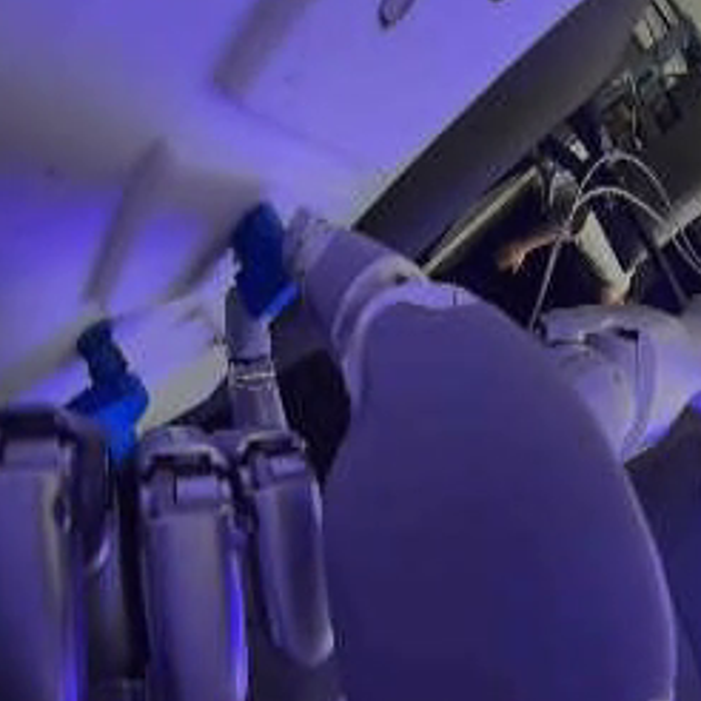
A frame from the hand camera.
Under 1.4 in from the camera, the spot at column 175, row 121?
No.
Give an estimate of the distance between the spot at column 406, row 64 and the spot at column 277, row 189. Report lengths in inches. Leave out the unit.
2.2
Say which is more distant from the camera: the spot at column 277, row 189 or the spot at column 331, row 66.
spot at column 277, row 189
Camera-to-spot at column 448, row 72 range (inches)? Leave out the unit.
5.6
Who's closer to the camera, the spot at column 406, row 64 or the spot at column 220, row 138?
spot at column 220, row 138
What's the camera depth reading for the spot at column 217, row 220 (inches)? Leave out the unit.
4.8
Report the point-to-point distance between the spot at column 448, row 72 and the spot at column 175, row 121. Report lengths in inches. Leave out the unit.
4.5
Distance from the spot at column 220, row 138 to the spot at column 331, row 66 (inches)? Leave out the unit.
1.3
